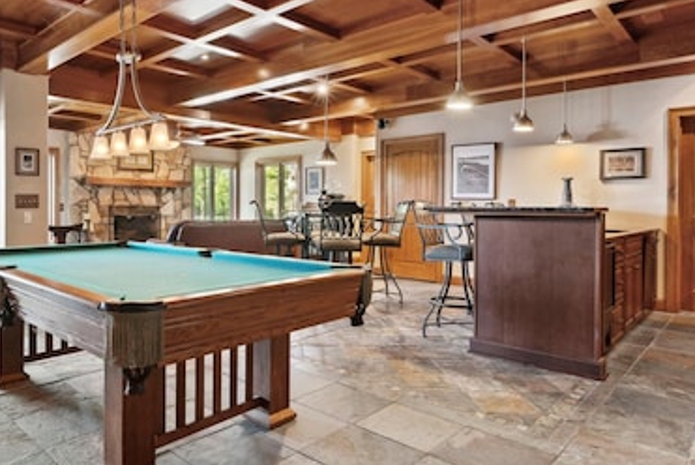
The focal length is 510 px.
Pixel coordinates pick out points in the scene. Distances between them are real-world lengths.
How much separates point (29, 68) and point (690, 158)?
6.70 m

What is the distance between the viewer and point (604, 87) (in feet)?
20.2

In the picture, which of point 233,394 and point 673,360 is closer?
point 233,394

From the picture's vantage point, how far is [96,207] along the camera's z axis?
8.67 meters

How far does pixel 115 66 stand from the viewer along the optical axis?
17.2 feet

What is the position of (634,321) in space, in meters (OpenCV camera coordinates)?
(2.51, 0.78, 5.13)

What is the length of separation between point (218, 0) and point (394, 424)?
3.09 metres

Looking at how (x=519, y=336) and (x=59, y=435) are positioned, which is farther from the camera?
(x=519, y=336)

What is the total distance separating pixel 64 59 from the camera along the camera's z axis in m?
4.13

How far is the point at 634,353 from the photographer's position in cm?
431

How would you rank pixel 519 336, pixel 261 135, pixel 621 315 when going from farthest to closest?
pixel 261 135 > pixel 621 315 > pixel 519 336

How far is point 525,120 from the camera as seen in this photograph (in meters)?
5.41

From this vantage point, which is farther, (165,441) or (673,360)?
(673,360)

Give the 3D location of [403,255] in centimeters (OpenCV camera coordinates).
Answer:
(76, 33, 782)

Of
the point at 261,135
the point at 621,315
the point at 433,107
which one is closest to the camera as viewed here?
the point at 621,315

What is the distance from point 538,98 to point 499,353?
12.5 ft

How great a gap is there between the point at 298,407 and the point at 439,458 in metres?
0.81

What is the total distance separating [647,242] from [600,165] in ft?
3.52

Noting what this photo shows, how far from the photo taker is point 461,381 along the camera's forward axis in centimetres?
342

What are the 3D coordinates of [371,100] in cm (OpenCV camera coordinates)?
(27, -180, 688)

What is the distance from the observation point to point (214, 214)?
11304mm

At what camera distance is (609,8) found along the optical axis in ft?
13.3

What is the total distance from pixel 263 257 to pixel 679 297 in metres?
4.89
